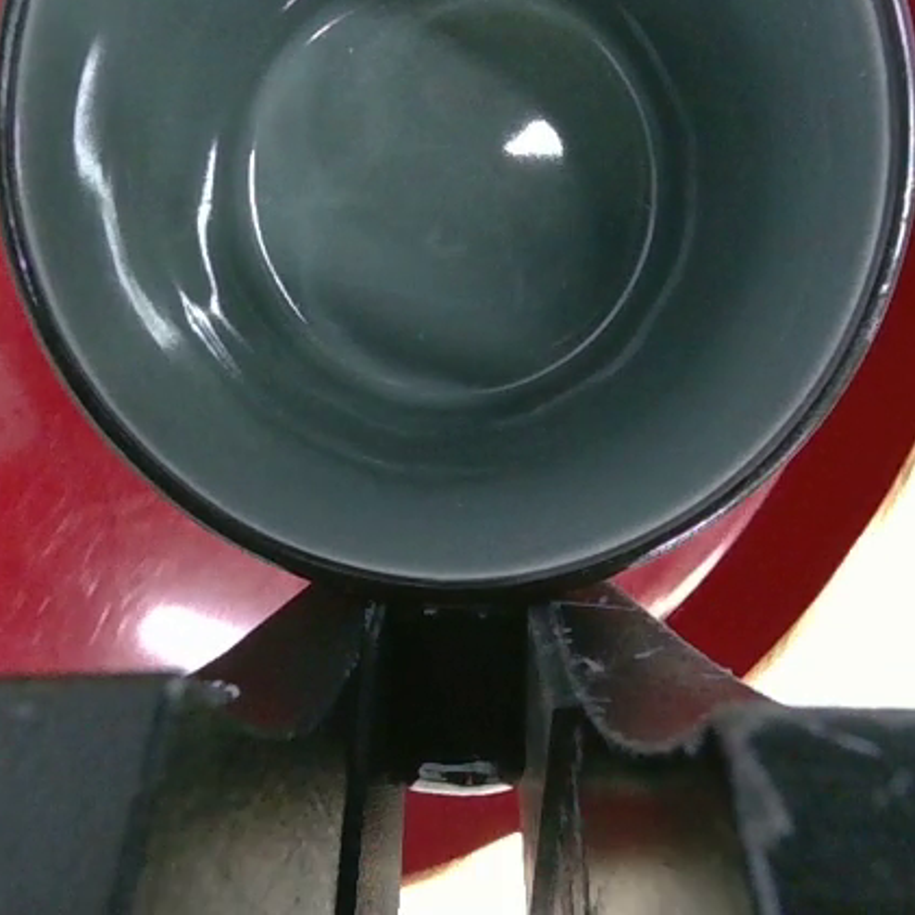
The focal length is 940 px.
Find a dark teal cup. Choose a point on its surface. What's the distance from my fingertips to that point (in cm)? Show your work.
Where the fingertips would meet: at (465, 515), depth: about 14.9 cm
Dark teal cup: at (453, 133), depth: about 12.8 cm
Forward = object depth - fingertip depth = 12.8 - 14.9 = -2.1 cm
Right of the fingertips: about -0.2 cm
Down from the fingertips: about -5.5 cm
Total distance = sqrt(forward^2 + right^2 + down^2) = sqrt((-2.1)^2 + (-0.2)^2 + (-5.5)^2) = 5.9 cm
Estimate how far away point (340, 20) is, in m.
0.12
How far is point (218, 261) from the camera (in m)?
0.12
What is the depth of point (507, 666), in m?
0.11
